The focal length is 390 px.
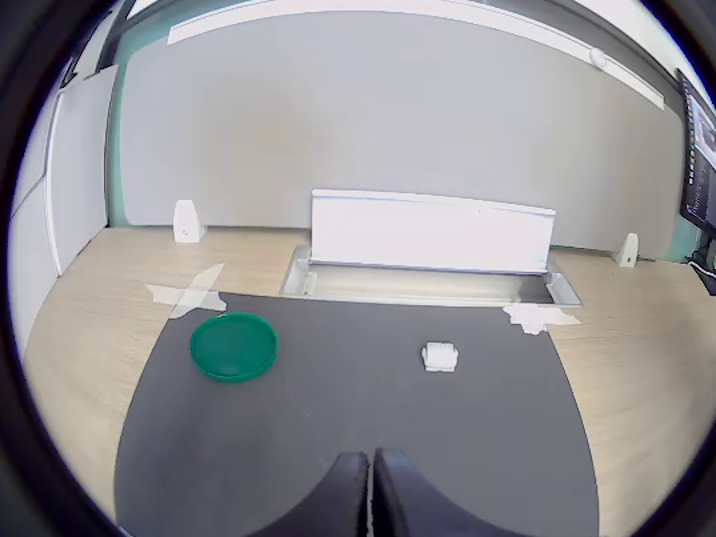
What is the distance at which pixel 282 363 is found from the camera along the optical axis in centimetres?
30.6

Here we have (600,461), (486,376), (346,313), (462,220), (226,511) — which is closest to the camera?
(226,511)

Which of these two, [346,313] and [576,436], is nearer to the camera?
[576,436]

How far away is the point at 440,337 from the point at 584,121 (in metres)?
0.338

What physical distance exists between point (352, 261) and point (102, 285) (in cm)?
36.7

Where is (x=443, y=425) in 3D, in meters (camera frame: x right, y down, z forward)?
(0.062, 0.119, 0.255)

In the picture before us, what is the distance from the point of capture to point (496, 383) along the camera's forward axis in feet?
0.950

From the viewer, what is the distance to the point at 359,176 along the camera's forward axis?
43.7cm

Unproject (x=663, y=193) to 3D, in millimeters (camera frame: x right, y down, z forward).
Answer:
(515, -126, 396)

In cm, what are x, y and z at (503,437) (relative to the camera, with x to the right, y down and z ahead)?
(10.8, 13.1, 24.0)

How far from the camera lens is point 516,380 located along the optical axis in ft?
0.956

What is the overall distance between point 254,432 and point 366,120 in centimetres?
34.0

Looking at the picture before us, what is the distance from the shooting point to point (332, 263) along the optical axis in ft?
1.539

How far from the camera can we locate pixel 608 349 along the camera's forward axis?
1.025 feet

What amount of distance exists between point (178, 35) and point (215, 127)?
0.181 m

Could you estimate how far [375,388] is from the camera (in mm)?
288

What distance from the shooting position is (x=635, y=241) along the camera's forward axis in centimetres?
44.7

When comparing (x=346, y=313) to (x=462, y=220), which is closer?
(x=346, y=313)

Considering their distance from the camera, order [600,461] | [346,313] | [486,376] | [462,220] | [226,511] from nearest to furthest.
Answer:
[226,511] < [600,461] < [486,376] < [346,313] < [462,220]

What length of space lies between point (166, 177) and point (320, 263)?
262 mm

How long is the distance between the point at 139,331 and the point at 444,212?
38.3 cm

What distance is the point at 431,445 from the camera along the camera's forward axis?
0.784 feet

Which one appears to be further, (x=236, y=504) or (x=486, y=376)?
(x=486, y=376)
